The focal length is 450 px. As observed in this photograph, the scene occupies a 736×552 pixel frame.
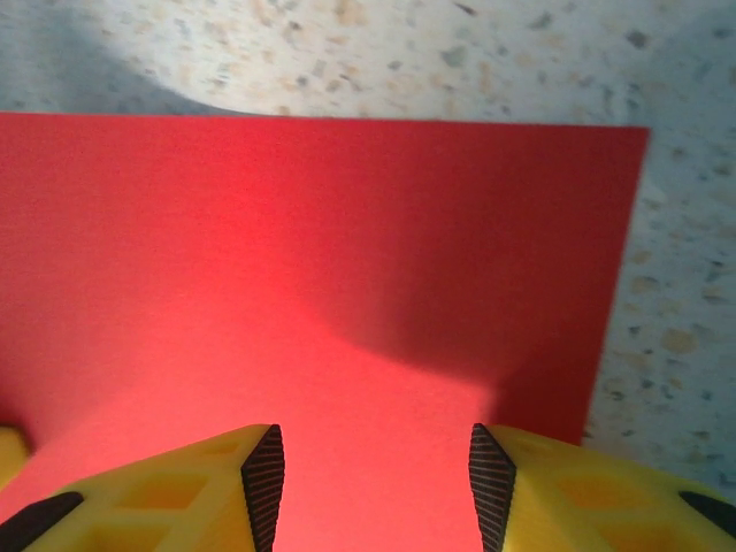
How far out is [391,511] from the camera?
0.112 m

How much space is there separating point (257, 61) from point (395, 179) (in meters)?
0.045

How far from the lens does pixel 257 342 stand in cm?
11.6

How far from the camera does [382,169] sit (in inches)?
3.58

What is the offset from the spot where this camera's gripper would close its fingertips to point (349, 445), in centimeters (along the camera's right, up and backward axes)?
(-0.7, -0.7, -1.9)

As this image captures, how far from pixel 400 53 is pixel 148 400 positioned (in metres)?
0.116

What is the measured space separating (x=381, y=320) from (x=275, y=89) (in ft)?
0.189

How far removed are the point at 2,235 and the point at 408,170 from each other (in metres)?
0.129

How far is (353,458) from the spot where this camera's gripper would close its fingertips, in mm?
23

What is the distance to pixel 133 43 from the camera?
0.126 m

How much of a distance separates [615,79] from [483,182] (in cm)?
2.5

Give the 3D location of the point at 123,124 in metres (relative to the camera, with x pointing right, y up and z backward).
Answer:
(-0.065, 0.041, -0.117)

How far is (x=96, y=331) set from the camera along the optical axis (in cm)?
13.3

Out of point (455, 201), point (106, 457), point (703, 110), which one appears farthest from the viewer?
point (106, 457)

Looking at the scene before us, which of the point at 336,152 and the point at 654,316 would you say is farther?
the point at 336,152

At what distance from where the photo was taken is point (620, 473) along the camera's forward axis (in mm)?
67

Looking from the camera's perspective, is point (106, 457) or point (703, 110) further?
point (106, 457)

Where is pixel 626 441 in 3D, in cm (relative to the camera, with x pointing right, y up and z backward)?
(4.5, -2.8, -7.9)

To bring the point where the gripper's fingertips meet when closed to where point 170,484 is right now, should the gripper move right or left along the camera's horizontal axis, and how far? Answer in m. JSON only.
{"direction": "left", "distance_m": 0.032}

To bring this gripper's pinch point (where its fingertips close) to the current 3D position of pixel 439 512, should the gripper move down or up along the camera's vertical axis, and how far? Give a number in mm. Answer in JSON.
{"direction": "down", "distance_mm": 20}

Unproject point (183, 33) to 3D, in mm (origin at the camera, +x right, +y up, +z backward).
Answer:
(-48, 63, -114)

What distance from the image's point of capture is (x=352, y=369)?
10.7 cm

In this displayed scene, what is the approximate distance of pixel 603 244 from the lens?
0.072m

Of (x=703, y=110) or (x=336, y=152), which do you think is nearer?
(x=703, y=110)

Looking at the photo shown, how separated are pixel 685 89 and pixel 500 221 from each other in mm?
32

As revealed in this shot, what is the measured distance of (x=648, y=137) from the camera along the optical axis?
2.54 inches

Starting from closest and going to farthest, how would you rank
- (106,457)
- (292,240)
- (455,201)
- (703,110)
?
1. (703,110)
2. (455,201)
3. (292,240)
4. (106,457)
